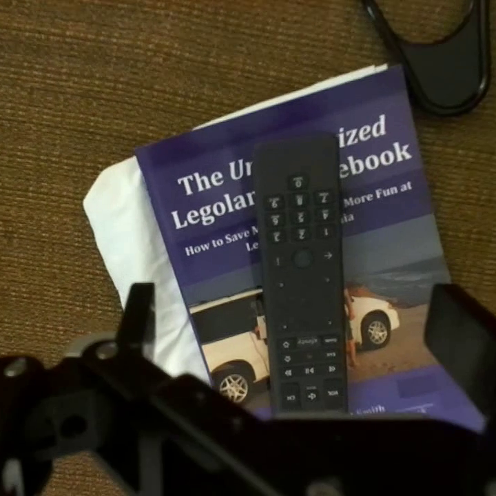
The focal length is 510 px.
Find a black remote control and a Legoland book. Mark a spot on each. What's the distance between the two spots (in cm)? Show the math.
Black remote control: pixel (295, 174), depth ≈ 26.7 cm
Legoland book: pixel (198, 166), depth ≈ 29.0 cm
Gap across the image ≈ 5.2 cm
Depth gap = 29.0 - 26.7 = 2.3 cm
Total distance = √(gap across the image² + depth gap²) = √(5.2² + 2.3²) = 5.7 cm
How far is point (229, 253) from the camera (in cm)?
30.0
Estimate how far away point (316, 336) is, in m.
0.29
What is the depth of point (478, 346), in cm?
13.1
